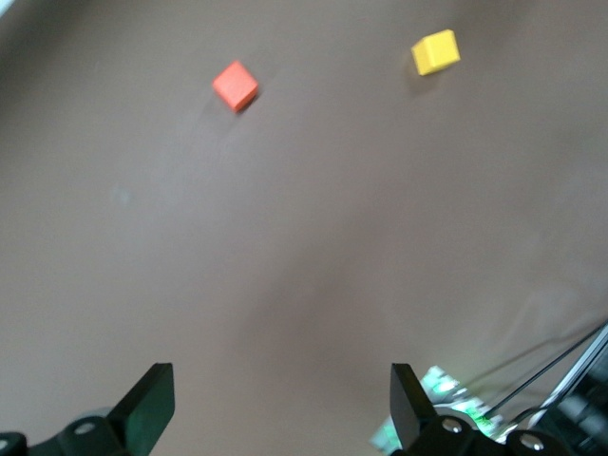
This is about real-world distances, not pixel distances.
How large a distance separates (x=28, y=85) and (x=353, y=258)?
57.8cm

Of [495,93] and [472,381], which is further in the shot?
[472,381]

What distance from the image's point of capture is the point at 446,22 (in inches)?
25.13

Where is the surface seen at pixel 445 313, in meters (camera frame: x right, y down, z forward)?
(0.268, 0.157, 0.712)

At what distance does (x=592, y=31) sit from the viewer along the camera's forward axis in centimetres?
69.0

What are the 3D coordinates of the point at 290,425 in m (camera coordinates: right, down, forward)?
(-0.032, 0.362, 0.685)

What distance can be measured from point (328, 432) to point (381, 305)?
0.877 ft

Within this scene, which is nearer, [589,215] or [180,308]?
[180,308]

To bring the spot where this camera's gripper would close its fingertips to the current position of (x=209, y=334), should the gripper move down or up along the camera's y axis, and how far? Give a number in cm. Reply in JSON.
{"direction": "down", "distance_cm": 11.6}

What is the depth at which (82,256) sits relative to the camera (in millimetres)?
583

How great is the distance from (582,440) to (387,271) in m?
0.600

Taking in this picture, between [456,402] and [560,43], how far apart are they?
72.2 cm

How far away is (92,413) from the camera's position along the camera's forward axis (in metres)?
0.616

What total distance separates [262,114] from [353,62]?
0.179 meters

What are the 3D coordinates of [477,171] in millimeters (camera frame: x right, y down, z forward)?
(319, -113, 686)

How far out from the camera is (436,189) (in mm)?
677

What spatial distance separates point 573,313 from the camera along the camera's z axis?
2.509 feet

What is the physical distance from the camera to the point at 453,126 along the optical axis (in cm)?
66.7

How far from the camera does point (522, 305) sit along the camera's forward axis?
0.741 metres

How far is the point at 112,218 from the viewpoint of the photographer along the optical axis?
1.917 feet

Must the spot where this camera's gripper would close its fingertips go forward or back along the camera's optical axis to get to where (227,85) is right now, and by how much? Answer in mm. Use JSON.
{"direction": "forward", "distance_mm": 379}

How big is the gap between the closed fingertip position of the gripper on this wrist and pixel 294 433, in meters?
0.614

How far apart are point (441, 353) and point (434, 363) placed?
2.3 centimetres

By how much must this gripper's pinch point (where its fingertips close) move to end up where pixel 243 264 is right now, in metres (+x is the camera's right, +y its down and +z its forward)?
(-0.098, -0.006, 0.468)

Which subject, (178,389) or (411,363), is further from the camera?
(411,363)

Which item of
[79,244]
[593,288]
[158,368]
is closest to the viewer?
[158,368]

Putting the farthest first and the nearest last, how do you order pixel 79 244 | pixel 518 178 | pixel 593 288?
1. pixel 593 288
2. pixel 518 178
3. pixel 79 244
